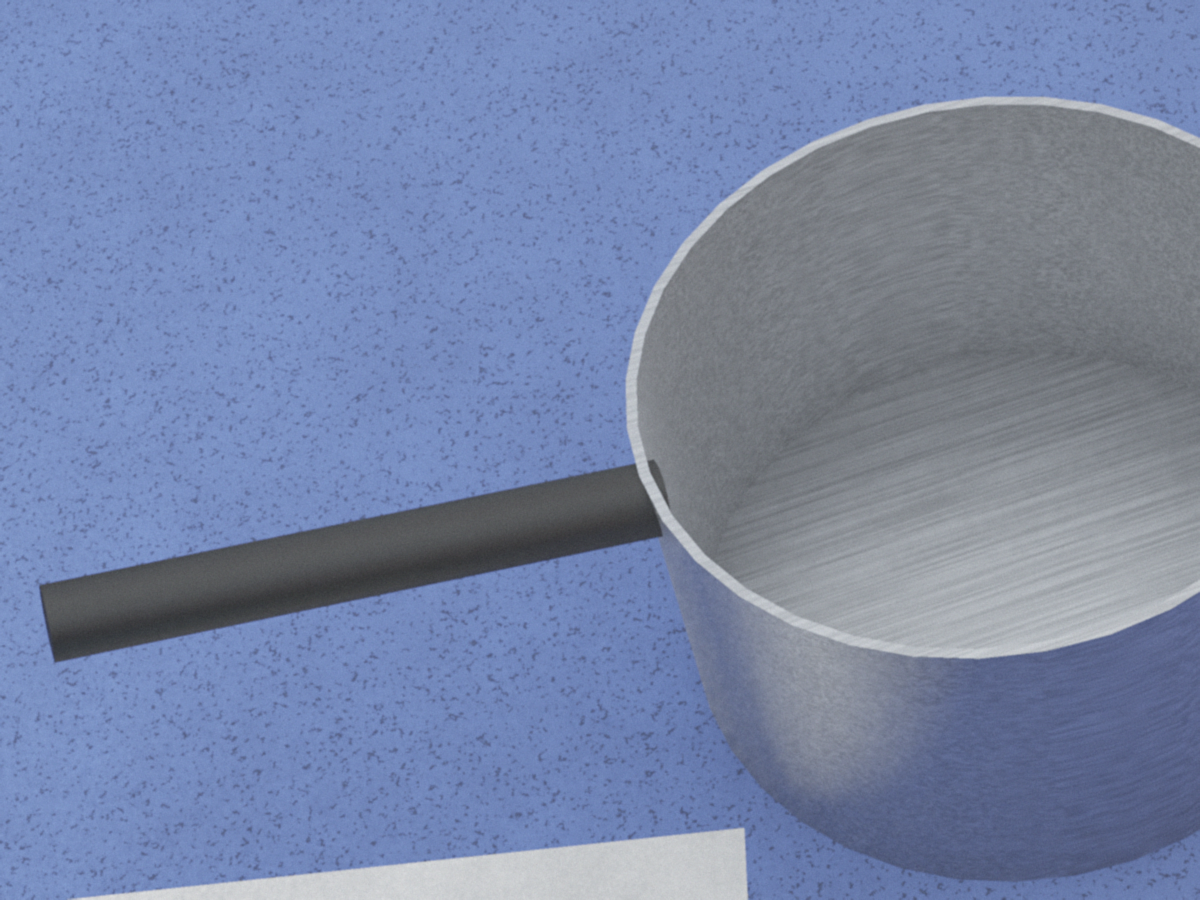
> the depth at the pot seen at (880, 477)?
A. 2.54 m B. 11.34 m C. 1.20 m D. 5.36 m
C
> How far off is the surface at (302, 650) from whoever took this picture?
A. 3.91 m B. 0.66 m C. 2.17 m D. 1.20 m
D
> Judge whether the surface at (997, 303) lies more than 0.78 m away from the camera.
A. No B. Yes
B
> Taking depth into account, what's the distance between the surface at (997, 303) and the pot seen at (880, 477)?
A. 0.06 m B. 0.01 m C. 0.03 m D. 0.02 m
A
